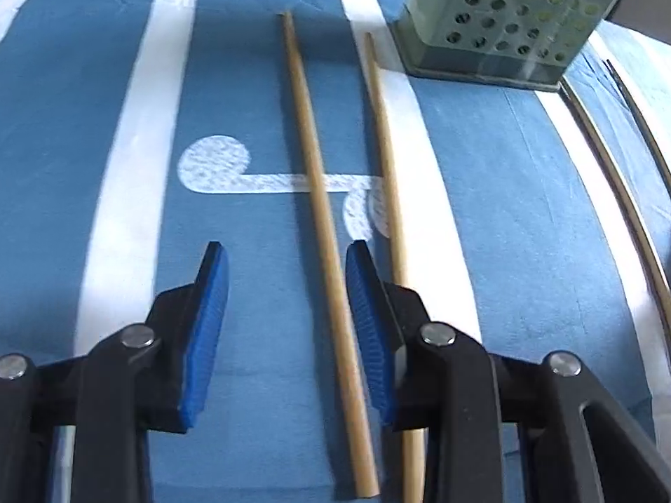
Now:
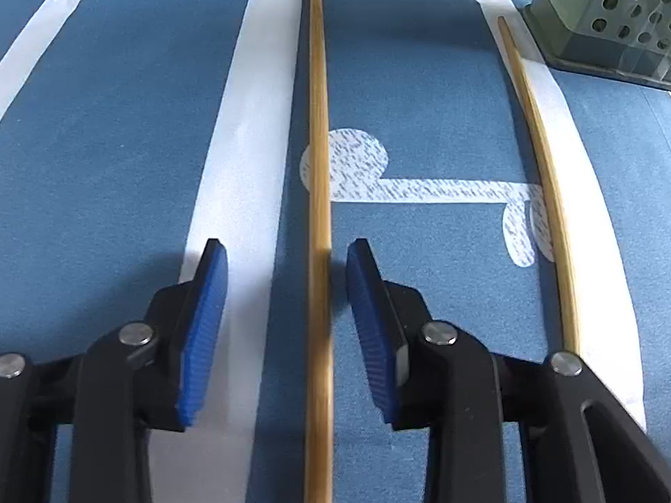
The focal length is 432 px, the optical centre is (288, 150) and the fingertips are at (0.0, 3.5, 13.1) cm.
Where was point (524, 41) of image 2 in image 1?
[387, 54]
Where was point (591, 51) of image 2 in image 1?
[448, 60]
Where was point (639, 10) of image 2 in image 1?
[492, 22]
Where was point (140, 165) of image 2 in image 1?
[59, 169]
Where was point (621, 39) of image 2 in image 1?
[478, 48]
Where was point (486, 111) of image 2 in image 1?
[341, 116]
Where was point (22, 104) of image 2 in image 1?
out of view
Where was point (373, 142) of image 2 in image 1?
[238, 145]
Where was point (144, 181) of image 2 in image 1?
[62, 181]
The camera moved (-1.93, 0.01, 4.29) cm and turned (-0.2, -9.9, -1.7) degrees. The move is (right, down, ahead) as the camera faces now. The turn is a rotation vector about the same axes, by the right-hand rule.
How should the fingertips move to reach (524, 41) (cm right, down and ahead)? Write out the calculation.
Match in image 1: (387, 54)
Lens distortion: too large to triangulate
Depth by eye ≈ 20.0 cm
Right of the camera ≈ 12.6 cm
Down from the camera ≈ -5.8 cm
From the fingertips = (right, down, depth) - fingertips = (12.6, -5.8, 20.0) - (0.0, 3.5, 13.1) = (12.6, -9.3, 6.9) cm
If I closed now, would that point be between the fingertips? no
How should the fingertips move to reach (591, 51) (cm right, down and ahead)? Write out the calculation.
Match in image 1: (448, 60)
Lens distortion: too large to triangulate
Depth by eye ≈ 17.9 cm
Right of the camera ≈ 15.7 cm
Down from the camera ≈ -5.1 cm
From the fingertips = (right, down, depth) - fingertips = (15.7, -5.1, 17.9) - (0.0, 3.5, 13.1) = (15.7, -8.6, 4.8) cm
If I closed now, would that point be between the fingertips? no
